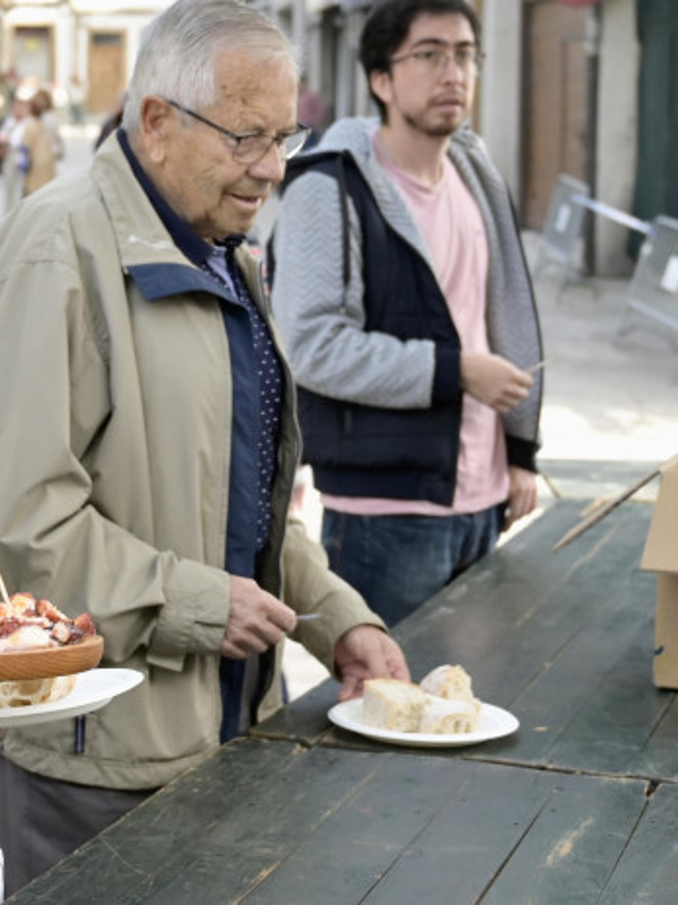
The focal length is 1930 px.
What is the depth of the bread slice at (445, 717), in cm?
307.0
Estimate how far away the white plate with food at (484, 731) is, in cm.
308.4
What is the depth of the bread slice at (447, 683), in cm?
316.2
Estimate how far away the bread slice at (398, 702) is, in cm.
306.8
